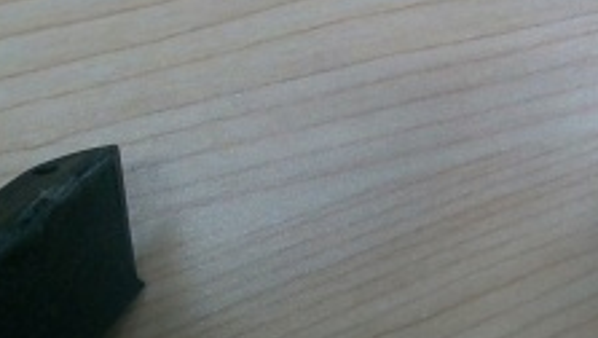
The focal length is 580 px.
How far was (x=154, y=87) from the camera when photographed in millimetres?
116

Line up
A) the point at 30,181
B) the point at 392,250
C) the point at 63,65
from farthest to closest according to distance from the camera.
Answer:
the point at 63,65
the point at 392,250
the point at 30,181

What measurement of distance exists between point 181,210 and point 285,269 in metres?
0.022

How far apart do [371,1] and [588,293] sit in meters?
0.070

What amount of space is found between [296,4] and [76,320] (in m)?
0.075

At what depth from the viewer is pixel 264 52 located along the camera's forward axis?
117mm

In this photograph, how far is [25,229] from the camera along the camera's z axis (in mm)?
66

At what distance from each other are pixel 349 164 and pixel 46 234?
0.053 m

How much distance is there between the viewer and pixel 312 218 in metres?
0.102

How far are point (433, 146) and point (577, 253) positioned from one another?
31 millimetres

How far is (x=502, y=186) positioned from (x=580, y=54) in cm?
3.4

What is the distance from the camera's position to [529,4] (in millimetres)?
116

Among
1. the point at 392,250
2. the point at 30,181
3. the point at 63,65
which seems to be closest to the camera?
the point at 30,181

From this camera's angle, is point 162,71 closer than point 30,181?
No

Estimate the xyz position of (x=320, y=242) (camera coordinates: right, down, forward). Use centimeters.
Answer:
(0.4, 1.3, 10.1)

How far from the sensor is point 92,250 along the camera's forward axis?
7.8 centimetres

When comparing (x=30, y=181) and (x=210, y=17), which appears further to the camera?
(x=210, y=17)

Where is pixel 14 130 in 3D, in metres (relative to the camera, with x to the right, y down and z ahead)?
(-0.053, -0.007, 0.115)

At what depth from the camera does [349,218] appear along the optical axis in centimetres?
10.2

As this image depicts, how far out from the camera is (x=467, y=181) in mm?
102

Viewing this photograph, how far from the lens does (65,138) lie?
113 mm

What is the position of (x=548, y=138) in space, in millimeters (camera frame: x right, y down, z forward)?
(46, -6, 104)
